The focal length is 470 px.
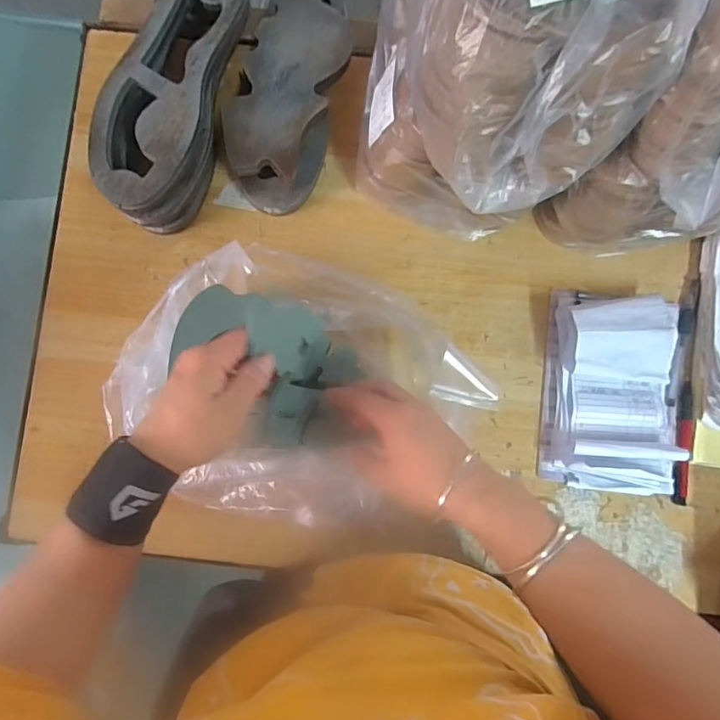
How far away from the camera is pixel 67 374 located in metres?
0.490

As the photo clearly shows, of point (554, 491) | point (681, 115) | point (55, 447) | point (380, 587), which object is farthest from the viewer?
point (554, 491)

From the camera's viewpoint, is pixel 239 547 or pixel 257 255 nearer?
pixel 257 255

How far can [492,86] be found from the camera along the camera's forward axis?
1.198 feet

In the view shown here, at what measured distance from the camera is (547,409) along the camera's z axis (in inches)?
21.58

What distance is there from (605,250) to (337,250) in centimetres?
30.7

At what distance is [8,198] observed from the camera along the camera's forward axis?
74.4 centimetres

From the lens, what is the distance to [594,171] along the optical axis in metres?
0.474

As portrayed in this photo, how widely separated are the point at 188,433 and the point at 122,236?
354mm

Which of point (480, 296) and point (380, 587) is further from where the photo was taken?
point (480, 296)

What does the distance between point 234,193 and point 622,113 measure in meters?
0.380

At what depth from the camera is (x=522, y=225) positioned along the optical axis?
1.916ft

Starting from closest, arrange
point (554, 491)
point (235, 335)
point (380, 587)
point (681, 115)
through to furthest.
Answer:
1. point (235, 335)
2. point (380, 587)
3. point (681, 115)
4. point (554, 491)

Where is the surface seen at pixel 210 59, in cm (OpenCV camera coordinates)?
(-15.7, -30.8, 49.8)

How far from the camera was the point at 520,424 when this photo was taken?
546 mm

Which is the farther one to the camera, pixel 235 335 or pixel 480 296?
pixel 480 296

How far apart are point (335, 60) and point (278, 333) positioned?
0.316 m

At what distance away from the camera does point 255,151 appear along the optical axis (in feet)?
1.676

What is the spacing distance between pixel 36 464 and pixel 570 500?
1.928 ft

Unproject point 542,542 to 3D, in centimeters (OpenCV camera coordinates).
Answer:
(10.4, 10.6, 27.8)

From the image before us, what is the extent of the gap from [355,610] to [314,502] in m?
0.183

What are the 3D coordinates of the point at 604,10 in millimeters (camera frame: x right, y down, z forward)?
(159, -229, 349)

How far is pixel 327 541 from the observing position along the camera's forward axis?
510 millimetres
